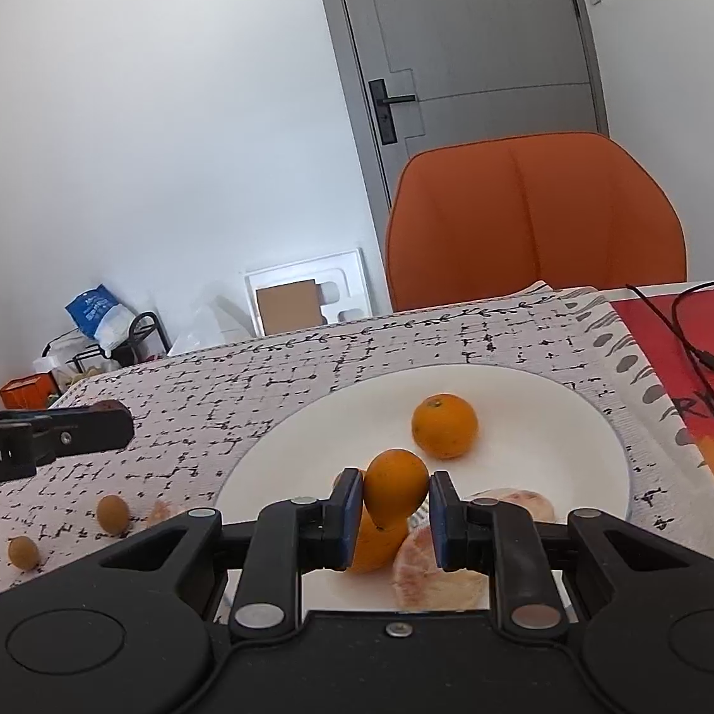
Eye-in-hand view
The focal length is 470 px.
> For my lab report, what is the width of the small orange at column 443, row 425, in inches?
Roughly 1.5 in
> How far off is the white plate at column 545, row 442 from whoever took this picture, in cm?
Roughly 24.6 cm
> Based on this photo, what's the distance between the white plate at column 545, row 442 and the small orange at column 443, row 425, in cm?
Roughly 5.7 cm
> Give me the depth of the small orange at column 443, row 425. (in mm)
Roughly 260 mm
